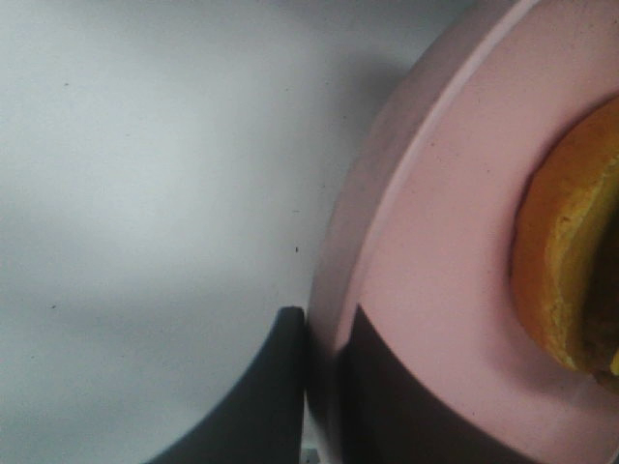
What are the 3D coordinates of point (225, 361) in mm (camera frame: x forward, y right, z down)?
(225, -39, 68)

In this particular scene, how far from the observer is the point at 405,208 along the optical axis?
12.3 centimetres

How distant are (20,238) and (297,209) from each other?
0.359 ft

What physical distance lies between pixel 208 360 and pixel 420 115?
171 mm

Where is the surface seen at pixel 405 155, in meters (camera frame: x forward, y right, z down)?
(0.084, 0.017, -0.010)

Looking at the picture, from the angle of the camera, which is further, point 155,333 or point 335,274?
point 155,333

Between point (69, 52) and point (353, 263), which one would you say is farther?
point (69, 52)

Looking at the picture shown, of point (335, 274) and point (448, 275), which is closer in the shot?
point (335, 274)

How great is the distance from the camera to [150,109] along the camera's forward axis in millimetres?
178

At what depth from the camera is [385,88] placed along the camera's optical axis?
9.14 inches

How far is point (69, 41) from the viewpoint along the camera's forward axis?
6.25 inches

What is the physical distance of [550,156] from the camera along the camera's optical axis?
0.141m

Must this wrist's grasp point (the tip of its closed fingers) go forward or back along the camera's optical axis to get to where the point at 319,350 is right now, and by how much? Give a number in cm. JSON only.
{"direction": "back", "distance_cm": 2.3}

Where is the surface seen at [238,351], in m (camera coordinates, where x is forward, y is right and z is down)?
(0.228, -0.033, 0.064)

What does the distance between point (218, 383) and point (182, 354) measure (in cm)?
2.6

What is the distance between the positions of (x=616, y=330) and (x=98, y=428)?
19.2 cm

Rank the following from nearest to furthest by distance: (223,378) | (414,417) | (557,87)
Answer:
(414,417), (557,87), (223,378)

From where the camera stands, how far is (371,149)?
0.321ft

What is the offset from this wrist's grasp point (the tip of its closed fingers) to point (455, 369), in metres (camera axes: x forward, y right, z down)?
(0.026, 0.043, 0.015)

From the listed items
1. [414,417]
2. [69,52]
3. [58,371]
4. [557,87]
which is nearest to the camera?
[414,417]

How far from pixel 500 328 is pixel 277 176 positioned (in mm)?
109

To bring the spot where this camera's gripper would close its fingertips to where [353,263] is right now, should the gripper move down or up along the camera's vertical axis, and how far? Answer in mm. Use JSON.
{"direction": "up", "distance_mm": 22}

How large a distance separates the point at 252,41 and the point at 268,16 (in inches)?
0.46

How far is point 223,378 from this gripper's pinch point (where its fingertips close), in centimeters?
12.3

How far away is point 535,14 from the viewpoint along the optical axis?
11.4 centimetres

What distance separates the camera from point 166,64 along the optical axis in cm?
17.7

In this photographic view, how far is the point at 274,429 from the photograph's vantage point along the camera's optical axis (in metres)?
0.071
